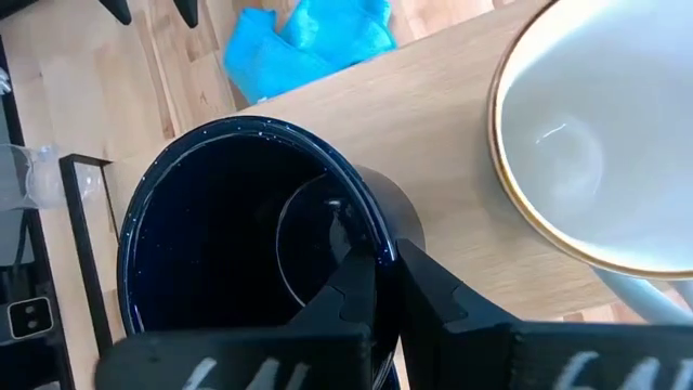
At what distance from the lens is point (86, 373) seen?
441 mm

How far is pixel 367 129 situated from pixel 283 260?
0.112m

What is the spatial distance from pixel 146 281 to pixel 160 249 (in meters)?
0.011

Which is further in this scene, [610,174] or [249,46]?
[249,46]

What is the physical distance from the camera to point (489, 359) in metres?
0.042

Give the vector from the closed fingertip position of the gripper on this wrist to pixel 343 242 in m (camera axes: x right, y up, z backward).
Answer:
(-0.014, -0.002, -0.051)

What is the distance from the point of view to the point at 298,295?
0.545 ft

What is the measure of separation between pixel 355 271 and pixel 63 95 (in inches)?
22.54

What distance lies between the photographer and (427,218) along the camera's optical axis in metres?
0.229

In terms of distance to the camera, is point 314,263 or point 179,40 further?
point 179,40

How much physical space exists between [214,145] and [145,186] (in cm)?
2.7

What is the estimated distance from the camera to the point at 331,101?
0.243 meters

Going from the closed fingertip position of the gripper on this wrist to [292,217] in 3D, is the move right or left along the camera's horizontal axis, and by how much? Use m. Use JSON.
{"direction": "left", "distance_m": 0.039}

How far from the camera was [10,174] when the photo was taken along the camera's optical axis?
0.458 m

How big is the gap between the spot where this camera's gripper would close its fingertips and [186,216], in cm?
7.7

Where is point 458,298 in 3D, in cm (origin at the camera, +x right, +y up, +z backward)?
(2.1, -2.0, -6.9)

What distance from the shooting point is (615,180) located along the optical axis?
0.199m

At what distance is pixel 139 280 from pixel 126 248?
11 millimetres

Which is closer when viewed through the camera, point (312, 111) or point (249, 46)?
point (312, 111)

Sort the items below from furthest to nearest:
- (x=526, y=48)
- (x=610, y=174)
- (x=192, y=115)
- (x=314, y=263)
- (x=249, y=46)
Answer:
1. (x=192, y=115)
2. (x=249, y=46)
3. (x=610, y=174)
4. (x=314, y=263)
5. (x=526, y=48)

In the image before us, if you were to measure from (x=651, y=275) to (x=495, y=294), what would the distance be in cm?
12.5

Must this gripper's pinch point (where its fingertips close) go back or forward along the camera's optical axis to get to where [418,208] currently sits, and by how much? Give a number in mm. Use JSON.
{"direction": "forward", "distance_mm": 121}

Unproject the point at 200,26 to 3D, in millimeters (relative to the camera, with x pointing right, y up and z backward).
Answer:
(-188, 211, -433)

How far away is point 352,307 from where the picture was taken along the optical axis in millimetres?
65

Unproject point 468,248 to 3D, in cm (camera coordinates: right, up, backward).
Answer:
(7.4, -3.3, -22.3)

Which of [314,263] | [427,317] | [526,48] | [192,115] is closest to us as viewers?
[427,317]

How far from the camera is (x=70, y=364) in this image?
446 millimetres
